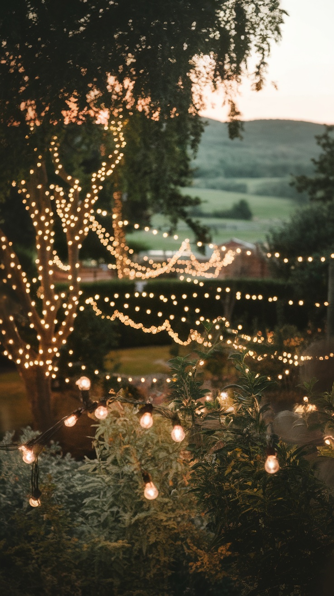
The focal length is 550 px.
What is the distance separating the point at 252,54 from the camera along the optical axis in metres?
5.53

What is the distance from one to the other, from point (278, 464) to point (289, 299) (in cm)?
802

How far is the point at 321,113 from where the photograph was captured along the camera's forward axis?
7.08m

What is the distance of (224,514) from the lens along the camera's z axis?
9.37 ft

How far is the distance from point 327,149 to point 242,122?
7.53 m

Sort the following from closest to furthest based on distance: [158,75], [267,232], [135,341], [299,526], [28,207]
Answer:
[299,526], [158,75], [28,207], [135,341], [267,232]

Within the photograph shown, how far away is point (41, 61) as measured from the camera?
4.95 metres

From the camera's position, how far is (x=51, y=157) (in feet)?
22.0

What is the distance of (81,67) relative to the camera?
502cm

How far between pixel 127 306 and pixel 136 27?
13.2ft

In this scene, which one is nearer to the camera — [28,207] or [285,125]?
[28,207]

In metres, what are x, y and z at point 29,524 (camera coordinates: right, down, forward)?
(-0.89, 1.47, 3.53)

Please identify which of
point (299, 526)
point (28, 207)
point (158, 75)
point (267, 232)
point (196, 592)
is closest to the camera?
point (299, 526)

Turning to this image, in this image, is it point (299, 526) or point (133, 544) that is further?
point (133, 544)

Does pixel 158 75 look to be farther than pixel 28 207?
No

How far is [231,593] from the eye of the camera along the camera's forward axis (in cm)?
326

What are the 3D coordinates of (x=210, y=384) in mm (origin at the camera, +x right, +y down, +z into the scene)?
(564, 1120, 7031)

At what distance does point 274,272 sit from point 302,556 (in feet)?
30.5

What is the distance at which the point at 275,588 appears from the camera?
2.86 metres

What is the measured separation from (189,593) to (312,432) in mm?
1407

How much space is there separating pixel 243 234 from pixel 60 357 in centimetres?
913

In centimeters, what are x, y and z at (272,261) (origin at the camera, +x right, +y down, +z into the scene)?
(227, -78, 1177)

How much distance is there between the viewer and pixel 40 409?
20.2 feet
